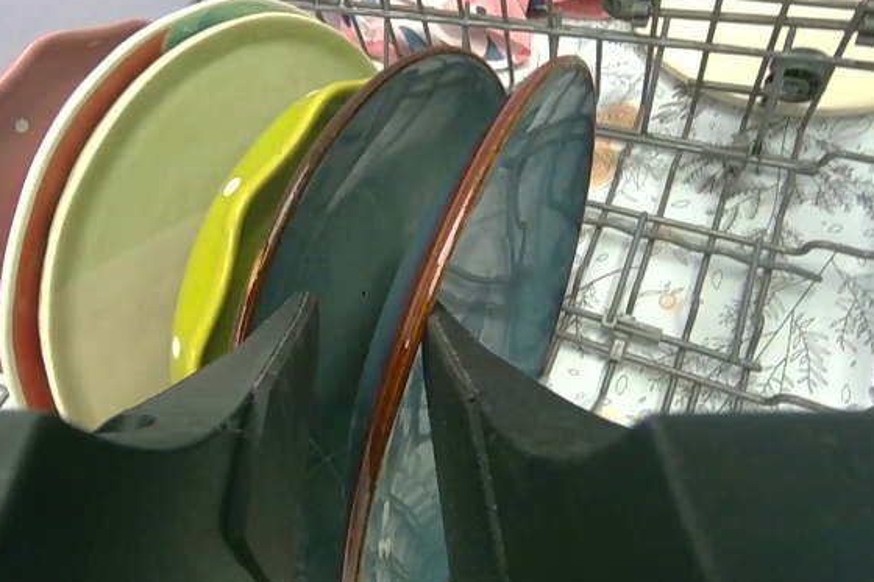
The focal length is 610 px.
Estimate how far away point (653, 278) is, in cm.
33.3
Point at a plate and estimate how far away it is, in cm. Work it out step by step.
Location: (153, 166)
Opposite edges: (50, 382), (288, 14)
Size in pixels = sqrt((288 - 50)^2 + (382 - 14)^2) = 438 px
Actual size ≈ 15.7 cm
Distance from the camera = focal length * actual size / size in pixels = 610 * 15.7 / 438 = 21.9 cm
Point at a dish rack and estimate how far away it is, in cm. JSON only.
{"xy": [693, 373], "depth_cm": 30.2}
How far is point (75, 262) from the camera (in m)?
0.19
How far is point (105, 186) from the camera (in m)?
0.19
